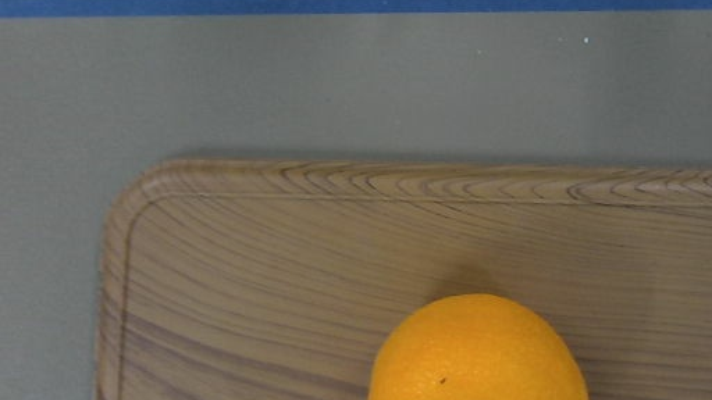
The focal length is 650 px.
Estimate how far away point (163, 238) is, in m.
0.256
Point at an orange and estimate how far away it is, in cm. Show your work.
Position in the image: (474, 367)
Endpoints: (374, 365), (576, 365)
Span in the image = 576 - 374 = 202 px
True span ~ 6.7 cm
Distance = focal length * true span / span in the image = 650 * 6.7 / 202 = 21.6 cm
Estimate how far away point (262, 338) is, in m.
0.254
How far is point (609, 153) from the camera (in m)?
0.276
